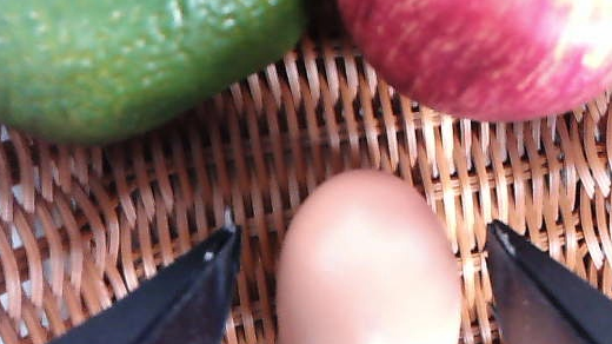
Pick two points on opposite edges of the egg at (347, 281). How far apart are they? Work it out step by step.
Actual span ≈ 4.1 cm
Opposite edges: (278, 281), (459, 281)
Apparent span = 459 - 278 = 181 px
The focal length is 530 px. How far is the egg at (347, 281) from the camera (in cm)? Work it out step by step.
Distance = focal length × actual span / apparent span = 530 × 4.1 / 181 = 12.0 cm
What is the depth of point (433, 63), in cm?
9.1
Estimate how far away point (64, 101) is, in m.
0.10
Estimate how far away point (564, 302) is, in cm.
8.8
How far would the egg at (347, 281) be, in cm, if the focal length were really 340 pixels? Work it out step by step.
Distance = focal length × actual span / apparent span = 340 × 4.1 / 181 = 7.7 cm
